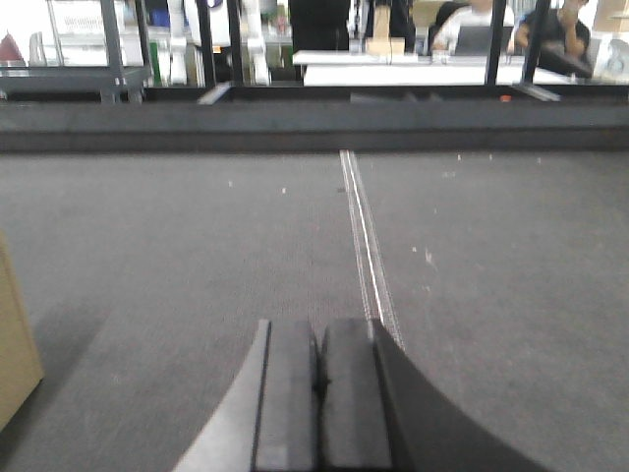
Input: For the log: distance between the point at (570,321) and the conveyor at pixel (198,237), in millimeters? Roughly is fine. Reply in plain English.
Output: Straight-line distance, the point at (570,321) to the conveyor at pixel (198,237): 412 millimeters.
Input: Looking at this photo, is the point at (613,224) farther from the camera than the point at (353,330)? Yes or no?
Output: Yes.
